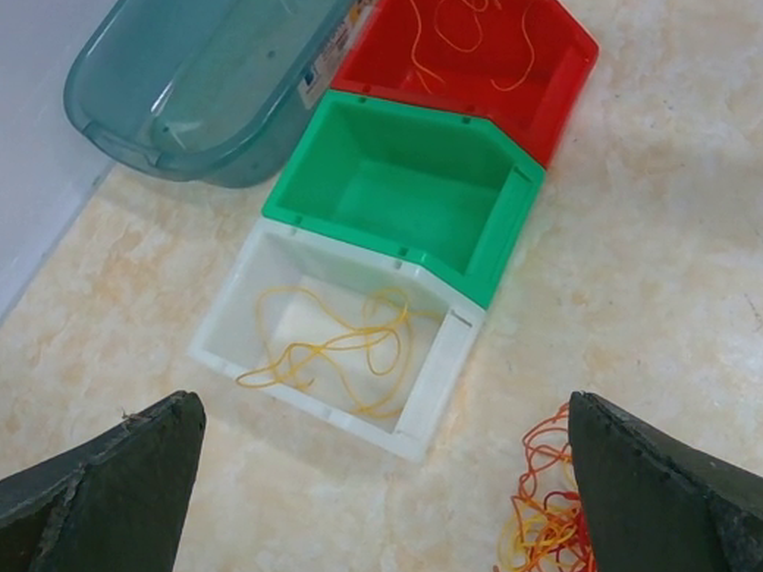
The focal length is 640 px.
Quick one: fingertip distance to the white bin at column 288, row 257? 14.8 inches
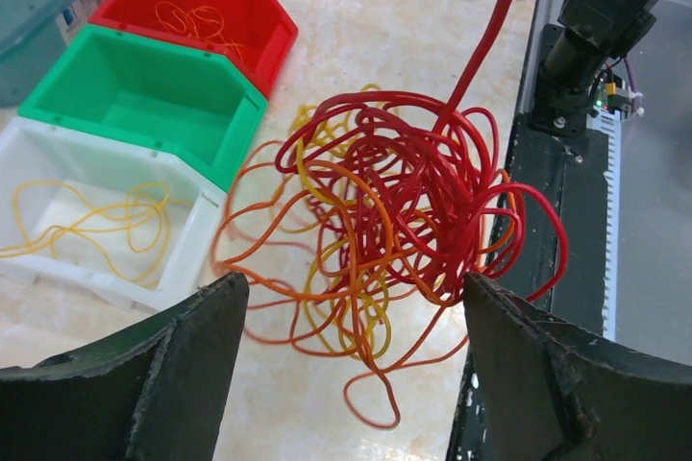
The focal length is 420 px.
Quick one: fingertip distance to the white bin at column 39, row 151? 14.3 inches
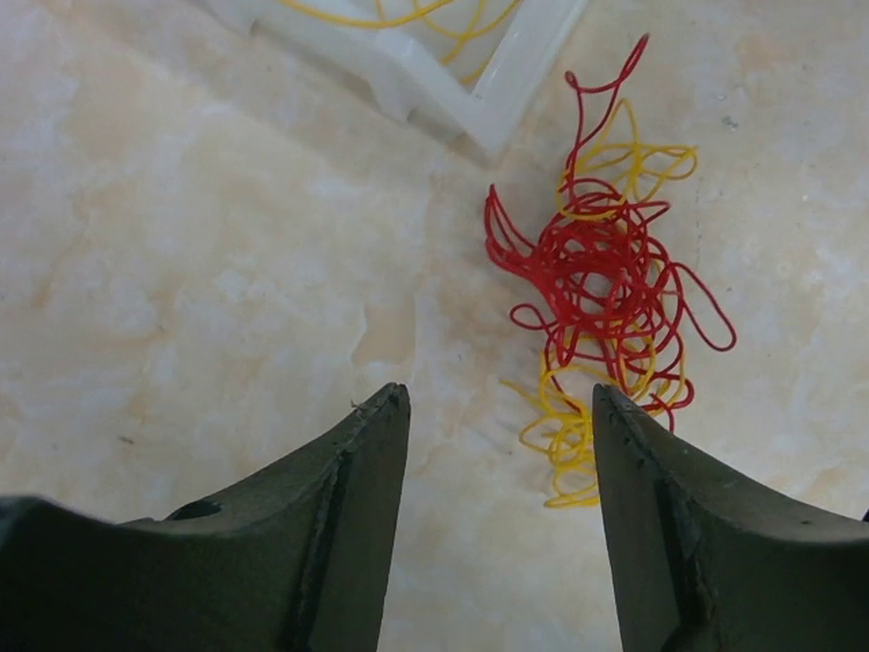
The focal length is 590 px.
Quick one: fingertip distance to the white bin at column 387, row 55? 5.5 inches
